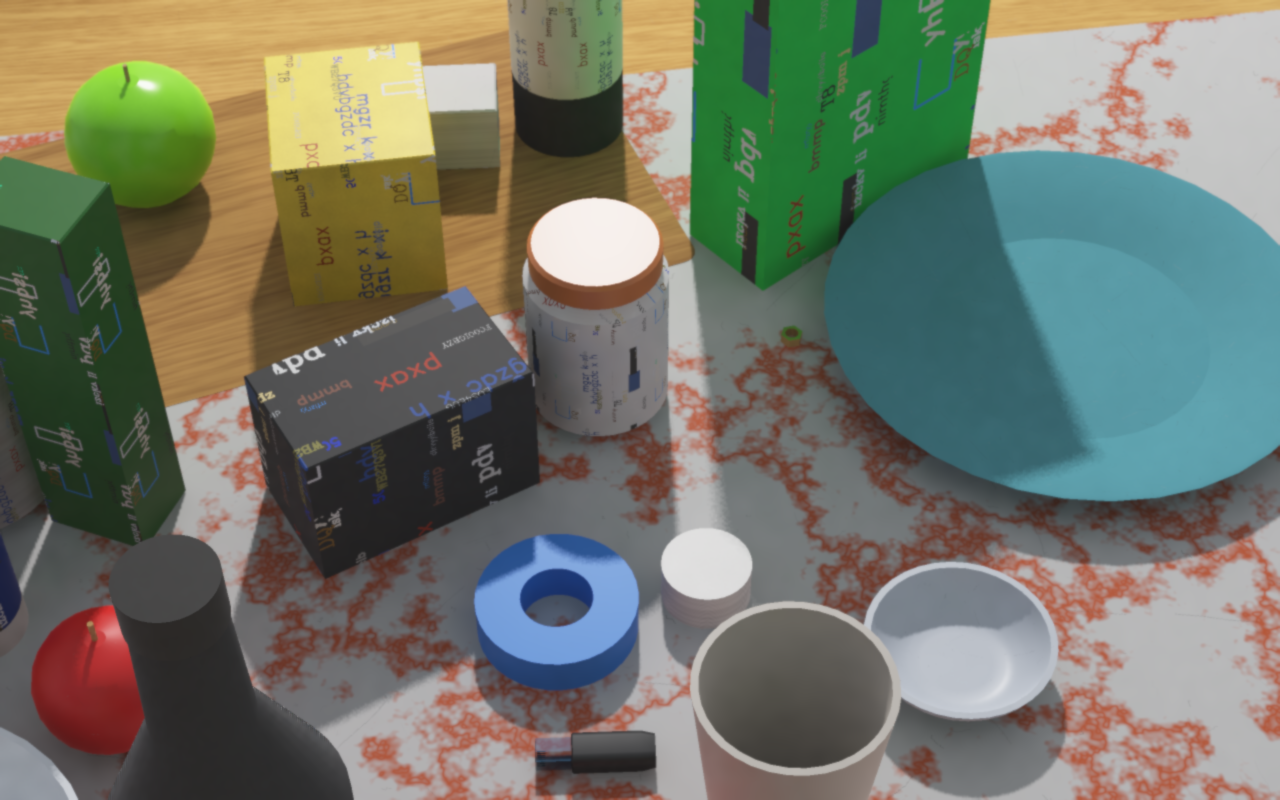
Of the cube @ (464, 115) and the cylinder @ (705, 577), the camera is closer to the cylinder.
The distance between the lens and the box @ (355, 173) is 100.2 centimeters.
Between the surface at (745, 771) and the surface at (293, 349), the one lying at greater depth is the surface at (293, 349).
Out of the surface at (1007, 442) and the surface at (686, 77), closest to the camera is the surface at (1007, 442).
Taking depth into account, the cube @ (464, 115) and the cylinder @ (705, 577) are 31.8 centimeters apart.
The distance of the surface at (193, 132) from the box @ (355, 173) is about 12.1 centimeters.
